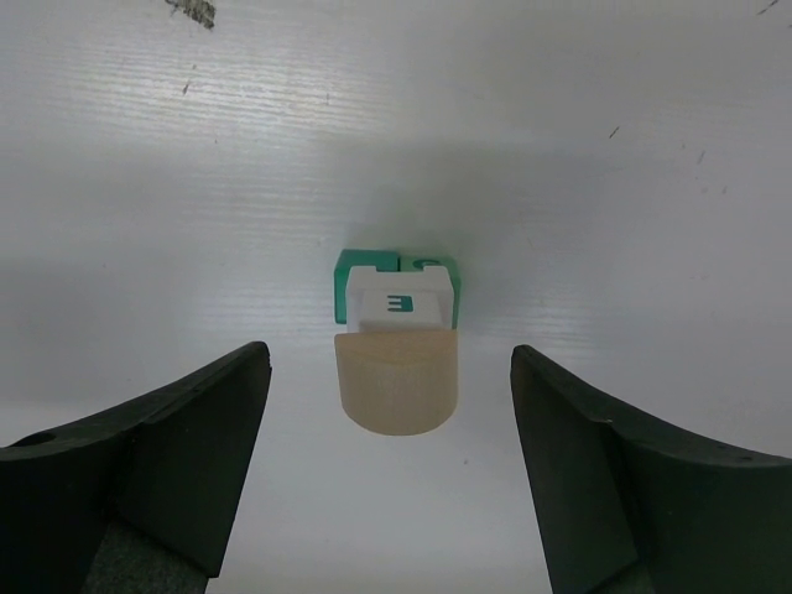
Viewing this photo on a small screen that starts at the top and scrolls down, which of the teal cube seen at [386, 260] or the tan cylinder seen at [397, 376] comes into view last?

the tan cylinder

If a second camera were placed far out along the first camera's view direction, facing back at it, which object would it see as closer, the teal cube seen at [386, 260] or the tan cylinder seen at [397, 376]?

the teal cube

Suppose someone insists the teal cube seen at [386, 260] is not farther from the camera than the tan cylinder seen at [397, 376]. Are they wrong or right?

wrong

